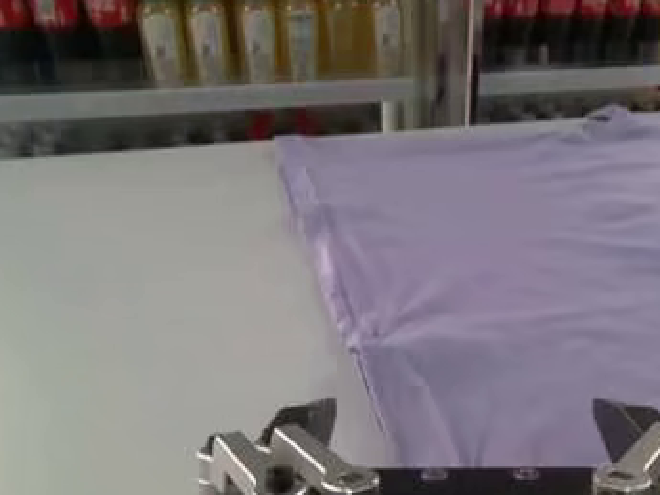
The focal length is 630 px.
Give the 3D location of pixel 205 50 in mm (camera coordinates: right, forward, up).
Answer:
(-193, 1053, 313)

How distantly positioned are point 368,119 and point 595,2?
1.667 feet

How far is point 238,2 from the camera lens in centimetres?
104.4

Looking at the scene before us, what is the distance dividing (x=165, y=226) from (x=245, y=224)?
0.170ft

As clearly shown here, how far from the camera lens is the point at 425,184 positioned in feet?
1.60

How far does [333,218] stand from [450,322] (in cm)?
14.5

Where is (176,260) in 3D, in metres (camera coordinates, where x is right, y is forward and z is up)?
(-0.090, 0.399, -0.008)

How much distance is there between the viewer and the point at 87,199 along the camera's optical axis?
1.586 ft

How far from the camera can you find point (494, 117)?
1.36 meters

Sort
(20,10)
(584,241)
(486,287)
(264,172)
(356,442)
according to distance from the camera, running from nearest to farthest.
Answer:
(356,442) < (486,287) < (584,241) < (264,172) < (20,10)

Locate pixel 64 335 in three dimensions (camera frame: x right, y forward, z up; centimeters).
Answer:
(-13.0, 33.7, -4.4)

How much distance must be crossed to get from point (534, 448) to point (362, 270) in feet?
0.54

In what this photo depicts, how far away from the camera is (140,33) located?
1038 mm

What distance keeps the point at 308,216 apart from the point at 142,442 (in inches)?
8.26

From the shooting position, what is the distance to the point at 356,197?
46.9 cm

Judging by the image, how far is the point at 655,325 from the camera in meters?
0.30

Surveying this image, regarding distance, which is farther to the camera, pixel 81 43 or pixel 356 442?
pixel 81 43

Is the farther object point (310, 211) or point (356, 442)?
point (310, 211)

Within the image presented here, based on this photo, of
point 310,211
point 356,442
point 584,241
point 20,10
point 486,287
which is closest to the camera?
point 356,442

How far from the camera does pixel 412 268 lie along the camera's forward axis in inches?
14.81

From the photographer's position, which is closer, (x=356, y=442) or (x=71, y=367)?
(x=356, y=442)

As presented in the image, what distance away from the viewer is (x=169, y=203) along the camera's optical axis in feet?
1.55

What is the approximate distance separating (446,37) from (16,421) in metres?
0.88
